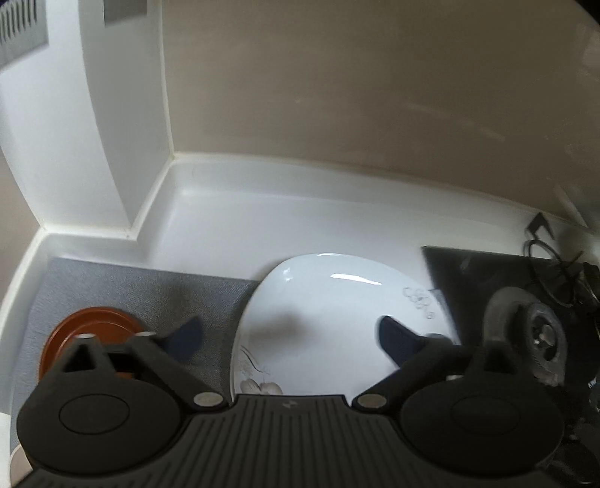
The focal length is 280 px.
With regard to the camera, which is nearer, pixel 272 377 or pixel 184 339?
pixel 184 339

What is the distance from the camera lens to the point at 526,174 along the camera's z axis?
1.162ft

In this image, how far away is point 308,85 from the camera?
275 millimetres

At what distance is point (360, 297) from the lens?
0.279 m

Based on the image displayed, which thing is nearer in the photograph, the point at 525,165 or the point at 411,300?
the point at 411,300

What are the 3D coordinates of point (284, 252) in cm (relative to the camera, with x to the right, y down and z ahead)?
(-1.0, 0.4, 32.5)

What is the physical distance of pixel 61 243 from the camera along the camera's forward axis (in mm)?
237

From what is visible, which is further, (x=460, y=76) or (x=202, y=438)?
(x=460, y=76)

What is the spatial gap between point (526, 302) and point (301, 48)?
441mm

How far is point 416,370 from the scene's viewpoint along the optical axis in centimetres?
7.1

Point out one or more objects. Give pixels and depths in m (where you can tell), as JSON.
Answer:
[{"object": "grey mat", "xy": [150, 297], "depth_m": 0.253}, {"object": "white corner column", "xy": [113, 150], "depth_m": 0.206}, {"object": "brown bowl", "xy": [90, 330]}, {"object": "beige wall", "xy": [375, 113], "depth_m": 0.301}]

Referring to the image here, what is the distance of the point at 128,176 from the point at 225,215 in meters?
0.138

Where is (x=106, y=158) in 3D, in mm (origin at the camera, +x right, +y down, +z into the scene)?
(-165, -80, 198)

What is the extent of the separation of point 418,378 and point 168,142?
37.2 cm

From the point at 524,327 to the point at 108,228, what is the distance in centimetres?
50.3

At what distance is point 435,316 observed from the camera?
0.257m

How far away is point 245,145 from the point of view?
337 millimetres

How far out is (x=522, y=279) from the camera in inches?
13.20
